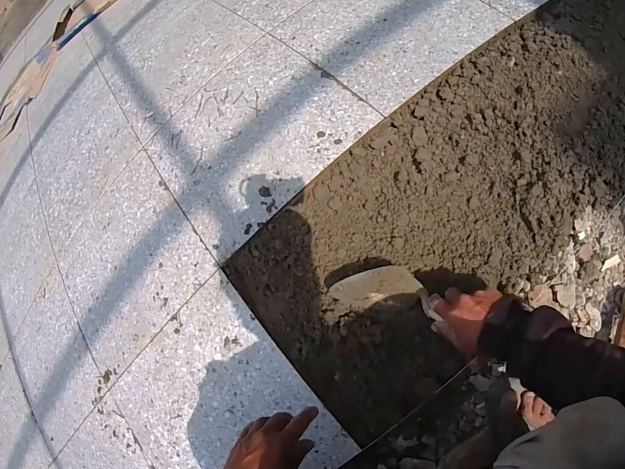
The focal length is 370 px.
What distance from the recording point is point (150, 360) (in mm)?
650

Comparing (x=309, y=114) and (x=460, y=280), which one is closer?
(x=460, y=280)

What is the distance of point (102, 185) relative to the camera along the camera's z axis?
2.696 feet

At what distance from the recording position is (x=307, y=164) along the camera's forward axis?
0.647m

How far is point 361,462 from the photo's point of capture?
0.514 metres

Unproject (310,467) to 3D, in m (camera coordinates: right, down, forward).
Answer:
(-0.009, 0.377, 0.507)

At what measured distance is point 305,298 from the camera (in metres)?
0.610

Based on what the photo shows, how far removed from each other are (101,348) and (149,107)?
602mm

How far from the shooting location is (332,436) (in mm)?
513

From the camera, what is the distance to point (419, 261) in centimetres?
55.3

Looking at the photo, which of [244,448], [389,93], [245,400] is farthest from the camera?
[389,93]

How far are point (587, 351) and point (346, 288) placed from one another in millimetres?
352

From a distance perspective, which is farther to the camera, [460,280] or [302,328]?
[302,328]

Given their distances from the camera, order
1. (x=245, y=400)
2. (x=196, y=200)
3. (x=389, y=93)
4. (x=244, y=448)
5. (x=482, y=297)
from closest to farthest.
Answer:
(x=244, y=448) < (x=482, y=297) < (x=245, y=400) < (x=389, y=93) < (x=196, y=200)

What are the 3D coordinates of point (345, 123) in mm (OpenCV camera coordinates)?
(58, -204, 647)

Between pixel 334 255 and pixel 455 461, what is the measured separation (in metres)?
0.400

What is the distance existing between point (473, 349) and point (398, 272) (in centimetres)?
15.5

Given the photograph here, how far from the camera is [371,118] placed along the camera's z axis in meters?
0.636

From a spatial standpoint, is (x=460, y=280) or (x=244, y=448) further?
(x=460, y=280)

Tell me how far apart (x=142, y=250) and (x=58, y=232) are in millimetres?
388

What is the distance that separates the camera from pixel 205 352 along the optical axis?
0.615 m

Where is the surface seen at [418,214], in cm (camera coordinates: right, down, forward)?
(17.0, -3.4, 57.4)

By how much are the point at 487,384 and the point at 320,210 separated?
407 mm
